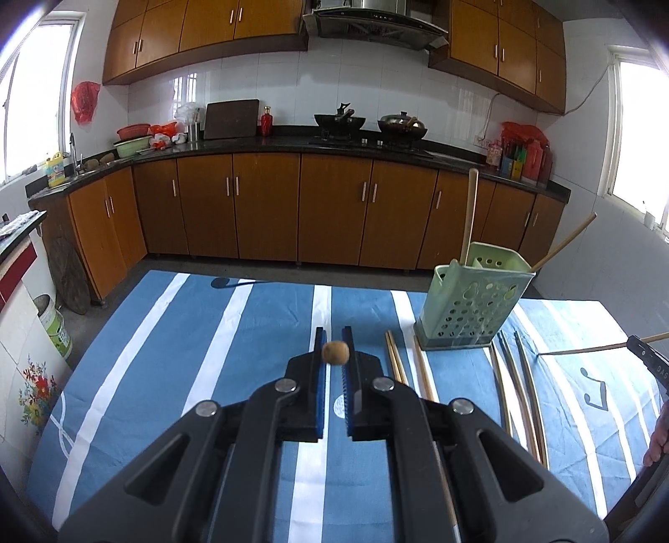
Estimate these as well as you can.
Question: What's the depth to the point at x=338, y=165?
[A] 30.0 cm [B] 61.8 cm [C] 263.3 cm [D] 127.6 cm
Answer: [D] 127.6 cm

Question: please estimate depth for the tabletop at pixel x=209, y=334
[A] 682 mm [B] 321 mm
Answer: [B] 321 mm

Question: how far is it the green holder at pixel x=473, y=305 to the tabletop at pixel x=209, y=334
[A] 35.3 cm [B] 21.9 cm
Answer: [A] 35.3 cm

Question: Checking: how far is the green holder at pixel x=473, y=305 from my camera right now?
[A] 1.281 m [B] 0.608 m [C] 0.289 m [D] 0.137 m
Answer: [C] 0.289 m

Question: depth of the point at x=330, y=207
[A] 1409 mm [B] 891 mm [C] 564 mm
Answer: [A] 1409 mm

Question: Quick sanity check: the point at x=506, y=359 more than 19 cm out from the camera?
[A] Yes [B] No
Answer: [A] Yes

